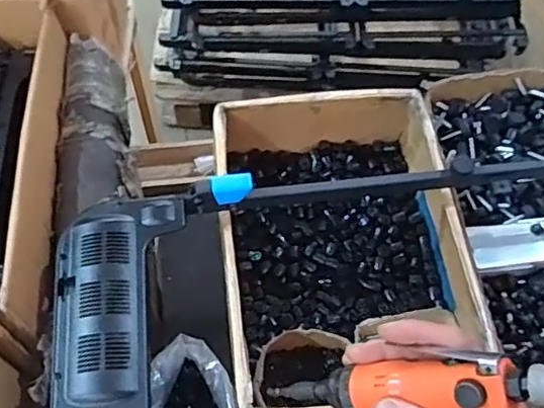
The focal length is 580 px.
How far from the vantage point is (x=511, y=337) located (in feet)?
2.846

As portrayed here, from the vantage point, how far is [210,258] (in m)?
1.023

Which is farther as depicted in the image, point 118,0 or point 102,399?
point 118,0

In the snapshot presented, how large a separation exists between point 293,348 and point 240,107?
0.397 m

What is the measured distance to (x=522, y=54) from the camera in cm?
191.1

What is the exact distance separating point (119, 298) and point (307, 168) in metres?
0.460

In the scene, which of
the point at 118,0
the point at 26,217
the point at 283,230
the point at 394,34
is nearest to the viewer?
the point at 26,217

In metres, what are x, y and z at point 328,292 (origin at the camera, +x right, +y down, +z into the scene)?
(0.092, 0.148, 0.962)

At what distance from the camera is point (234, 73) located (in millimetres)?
2031

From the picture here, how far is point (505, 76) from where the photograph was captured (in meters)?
1.104

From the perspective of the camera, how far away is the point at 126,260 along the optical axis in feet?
2.449

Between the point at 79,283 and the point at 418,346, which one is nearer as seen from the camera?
the point at 418,346

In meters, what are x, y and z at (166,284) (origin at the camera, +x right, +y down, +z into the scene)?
(-0.194, 0.149, 1.048)

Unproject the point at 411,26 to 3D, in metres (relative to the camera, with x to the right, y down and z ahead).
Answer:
(0.481, -0.604, 2.151)

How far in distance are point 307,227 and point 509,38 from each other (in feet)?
4.134

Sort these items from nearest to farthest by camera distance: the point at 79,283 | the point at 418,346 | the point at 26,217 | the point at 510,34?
1. the point at 418,346
2. the point at 79,283
3. the point at 26,217
4. the point at 510,34

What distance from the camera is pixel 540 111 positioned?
1.099 m

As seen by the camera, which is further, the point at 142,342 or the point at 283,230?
the point at 283,230

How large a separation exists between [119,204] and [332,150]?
416mm

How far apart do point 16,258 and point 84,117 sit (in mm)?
286

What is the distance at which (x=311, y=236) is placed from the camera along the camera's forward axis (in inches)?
39.82

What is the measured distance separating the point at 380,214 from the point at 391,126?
7.35 inches

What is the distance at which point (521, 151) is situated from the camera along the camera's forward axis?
1.065 metres
